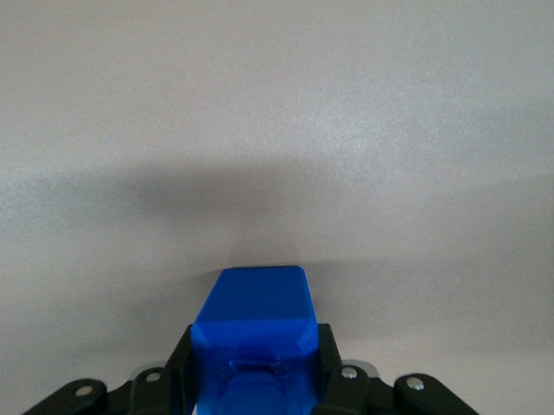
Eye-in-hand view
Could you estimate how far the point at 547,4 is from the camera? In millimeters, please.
About 185 mm from the camera.

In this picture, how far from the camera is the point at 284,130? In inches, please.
Depth: 7.6 in.

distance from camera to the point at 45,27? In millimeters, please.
Approximately 189 mm.

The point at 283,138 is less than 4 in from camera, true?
no

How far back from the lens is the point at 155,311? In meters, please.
Maybe 0.207 m.

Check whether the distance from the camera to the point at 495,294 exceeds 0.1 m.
yes

